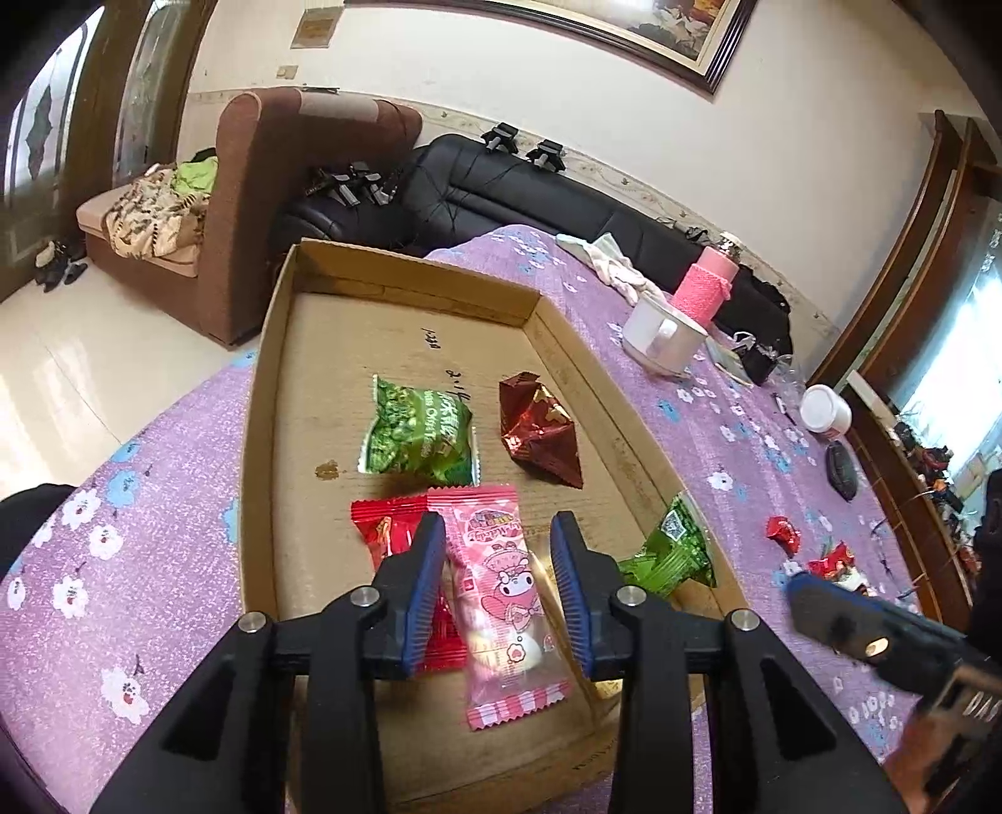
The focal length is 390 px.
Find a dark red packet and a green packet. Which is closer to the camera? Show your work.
Dark red packet: at (538, 432), depth ≈ 19.4 cm
Green packet: at (419, 432), depth ≈ 15.5 cm
Comparison: 15.5 < 19.4
Closer: green packet
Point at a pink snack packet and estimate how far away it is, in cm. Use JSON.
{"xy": [501, 595], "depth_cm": 12.8}
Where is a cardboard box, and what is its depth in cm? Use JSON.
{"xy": [263, 439], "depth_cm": 13.5}
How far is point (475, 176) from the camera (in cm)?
130.3
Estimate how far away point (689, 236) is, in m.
1.397
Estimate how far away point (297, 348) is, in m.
0.199
